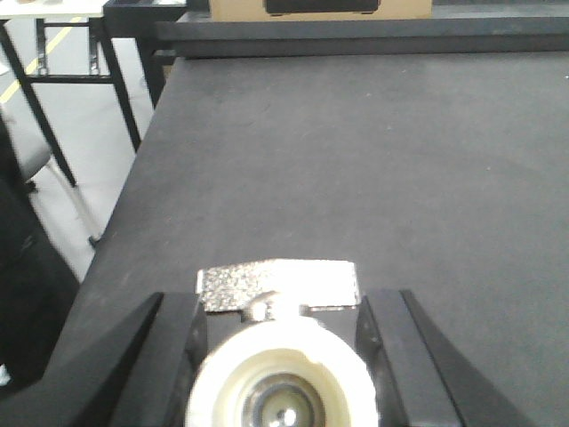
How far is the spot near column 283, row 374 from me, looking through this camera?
Approximately 3.9 inches

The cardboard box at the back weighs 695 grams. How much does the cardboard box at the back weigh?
The cardboard box at the back weighs 695 grams.

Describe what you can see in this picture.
A round, pale object with a shiny metal centre sits between two dark gripper fingers in front of a wide dark grey surface, with a cardboard box at the far edge and table legs on a pale floor to the left.

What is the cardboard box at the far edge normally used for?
Storing or shipping things

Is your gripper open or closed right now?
It looks closed around a round, pale object with a metal centre.

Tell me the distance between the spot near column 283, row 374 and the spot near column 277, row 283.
Approximately 1.5 inches

